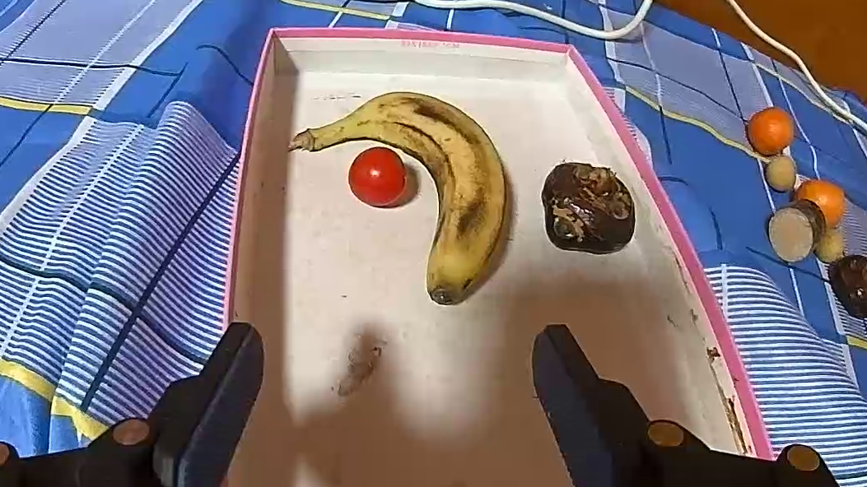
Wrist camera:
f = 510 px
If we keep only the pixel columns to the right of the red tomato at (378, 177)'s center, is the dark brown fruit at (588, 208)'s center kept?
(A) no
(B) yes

B

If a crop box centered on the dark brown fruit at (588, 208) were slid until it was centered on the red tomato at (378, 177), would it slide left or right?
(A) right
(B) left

B

